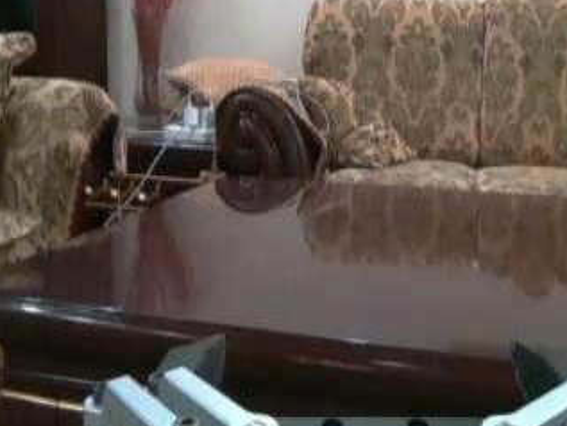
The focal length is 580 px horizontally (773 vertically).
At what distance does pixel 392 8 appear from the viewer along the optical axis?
2.38 metres

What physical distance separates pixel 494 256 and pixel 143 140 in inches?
63.18

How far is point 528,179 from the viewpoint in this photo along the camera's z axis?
177.6cm

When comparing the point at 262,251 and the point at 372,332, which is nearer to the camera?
the point at 372,332

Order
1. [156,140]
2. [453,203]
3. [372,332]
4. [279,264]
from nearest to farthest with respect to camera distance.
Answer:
[372,332] < [279,264] < [453,203] < [156,140]

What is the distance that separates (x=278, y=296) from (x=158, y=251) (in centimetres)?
25.4

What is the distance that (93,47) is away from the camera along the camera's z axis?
10.066 ft

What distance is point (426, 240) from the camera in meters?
0.92

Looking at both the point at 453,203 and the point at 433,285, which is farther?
the point at 453,203

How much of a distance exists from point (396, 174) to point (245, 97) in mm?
535

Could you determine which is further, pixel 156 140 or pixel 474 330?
pixel 156 140

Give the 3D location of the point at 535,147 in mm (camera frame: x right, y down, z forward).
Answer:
(977, -188, 2168)

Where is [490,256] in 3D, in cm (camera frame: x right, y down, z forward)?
(30.5, 4.8, 83.4)

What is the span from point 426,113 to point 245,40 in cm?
103.5

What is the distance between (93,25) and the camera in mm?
3055

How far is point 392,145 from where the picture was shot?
6.925 ft

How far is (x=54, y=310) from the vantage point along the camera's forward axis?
698 millimetres

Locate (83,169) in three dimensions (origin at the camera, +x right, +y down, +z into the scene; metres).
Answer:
(-0.516, -0.087, 1.550)

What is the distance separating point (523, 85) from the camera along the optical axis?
2199mm

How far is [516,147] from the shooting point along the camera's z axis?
219.5 centimetres

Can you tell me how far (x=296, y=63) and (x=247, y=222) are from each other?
185.2 cm

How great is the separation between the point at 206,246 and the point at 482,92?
1.69 meters

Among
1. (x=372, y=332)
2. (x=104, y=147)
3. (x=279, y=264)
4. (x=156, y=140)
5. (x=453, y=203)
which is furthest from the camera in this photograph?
(x=156, y=140)
